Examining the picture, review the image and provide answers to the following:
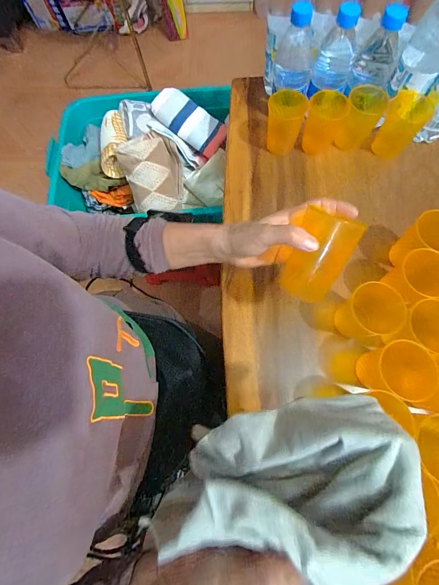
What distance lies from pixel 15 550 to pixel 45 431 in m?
0.068

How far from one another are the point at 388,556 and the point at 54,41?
2.440 metres

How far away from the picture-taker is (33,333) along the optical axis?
245mm

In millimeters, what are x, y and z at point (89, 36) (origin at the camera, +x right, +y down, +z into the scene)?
(-764, -1521, 1597)

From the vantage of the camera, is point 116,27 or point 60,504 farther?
point 116,27

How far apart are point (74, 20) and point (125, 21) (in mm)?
356

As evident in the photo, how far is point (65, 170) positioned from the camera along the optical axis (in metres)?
0.723

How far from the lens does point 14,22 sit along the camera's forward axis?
1687 mm

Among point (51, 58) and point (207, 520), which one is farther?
point (51, 58)

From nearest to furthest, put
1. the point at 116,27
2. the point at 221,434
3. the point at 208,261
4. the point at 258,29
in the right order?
the point at 221,434 → the point at 208,261 → the point at 116,27 → the point at 258,29

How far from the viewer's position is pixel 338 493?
0.198 meters

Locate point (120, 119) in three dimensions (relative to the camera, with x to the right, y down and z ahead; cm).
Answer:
(-24.5, -43.9, 70.1)

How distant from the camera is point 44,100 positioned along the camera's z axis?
57.33 inches

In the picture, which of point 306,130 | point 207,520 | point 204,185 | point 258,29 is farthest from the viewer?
point 258,29

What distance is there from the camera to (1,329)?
0.747 feet

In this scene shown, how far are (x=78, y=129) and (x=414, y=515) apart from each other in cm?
102.2

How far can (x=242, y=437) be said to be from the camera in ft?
0.789

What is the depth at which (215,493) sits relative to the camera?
18.3cm

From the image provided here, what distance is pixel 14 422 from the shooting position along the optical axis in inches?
9.02

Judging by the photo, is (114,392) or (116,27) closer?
(114,392)

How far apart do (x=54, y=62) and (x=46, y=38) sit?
26.0 cm

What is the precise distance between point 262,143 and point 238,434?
1.543ft

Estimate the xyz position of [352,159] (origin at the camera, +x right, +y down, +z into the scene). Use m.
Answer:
(0.242, -0.248, 0.509)
